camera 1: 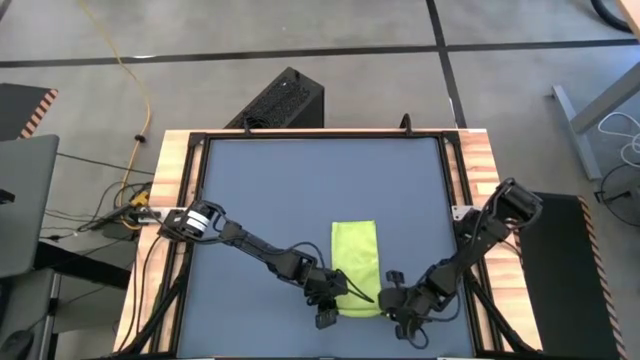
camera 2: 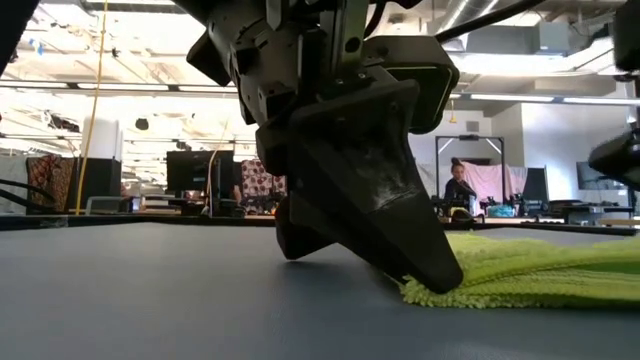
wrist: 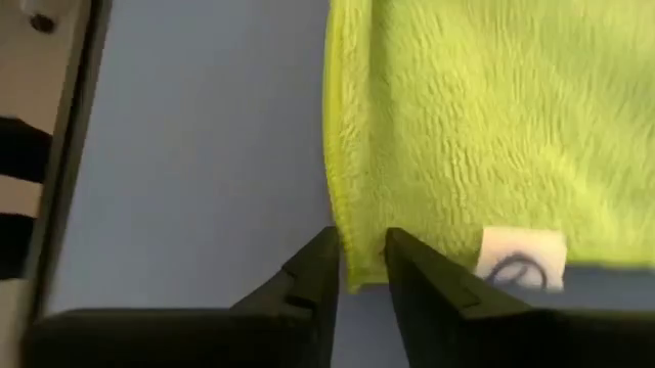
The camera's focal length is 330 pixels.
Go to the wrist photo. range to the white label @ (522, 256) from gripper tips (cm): 5.2
